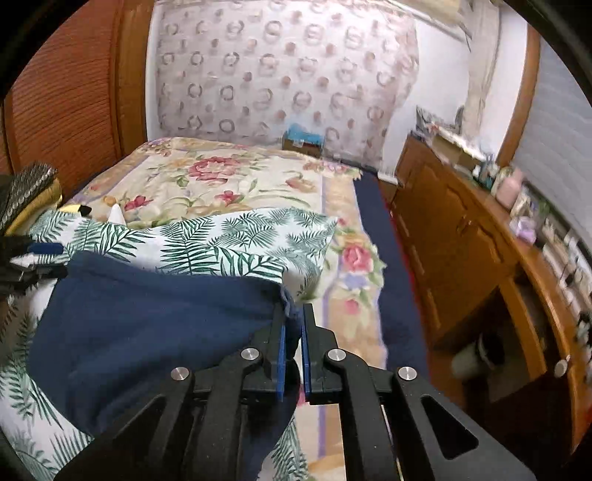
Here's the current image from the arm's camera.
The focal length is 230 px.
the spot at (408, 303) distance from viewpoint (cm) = 61
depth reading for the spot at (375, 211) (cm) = 96
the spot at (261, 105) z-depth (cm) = 161
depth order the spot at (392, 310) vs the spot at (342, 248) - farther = spot at (342, 248)
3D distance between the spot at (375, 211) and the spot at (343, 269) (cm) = 43
